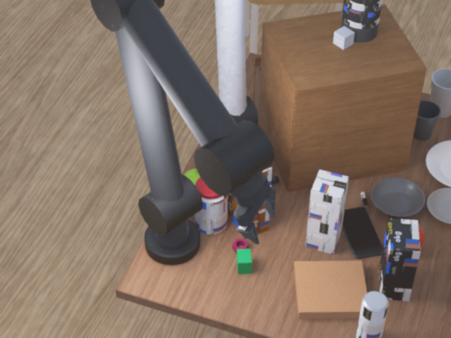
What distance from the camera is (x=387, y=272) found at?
2.06 metres

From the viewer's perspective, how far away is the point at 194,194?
2.11m

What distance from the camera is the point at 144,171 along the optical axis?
3448 millimetres

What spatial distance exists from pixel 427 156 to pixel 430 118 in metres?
0.10

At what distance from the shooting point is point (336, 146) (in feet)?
7.49

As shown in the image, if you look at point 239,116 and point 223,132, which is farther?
point 239,116

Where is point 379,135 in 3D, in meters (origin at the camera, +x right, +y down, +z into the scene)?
(0.369, -0.080, 2.294)

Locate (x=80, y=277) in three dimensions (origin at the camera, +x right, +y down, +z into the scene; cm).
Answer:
(-46.9, 35.3, 310.1)

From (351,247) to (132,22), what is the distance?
0.79 metres

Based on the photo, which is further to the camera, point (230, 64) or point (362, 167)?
point (362, 167)

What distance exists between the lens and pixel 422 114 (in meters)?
2.50

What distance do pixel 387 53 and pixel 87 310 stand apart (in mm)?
1336

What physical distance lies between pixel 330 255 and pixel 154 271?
40.5cm

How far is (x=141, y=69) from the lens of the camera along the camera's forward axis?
188.1 centimetres

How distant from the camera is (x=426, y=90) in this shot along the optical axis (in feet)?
12.40

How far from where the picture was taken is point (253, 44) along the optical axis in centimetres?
357.2

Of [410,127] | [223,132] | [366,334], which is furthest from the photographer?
[410,127]
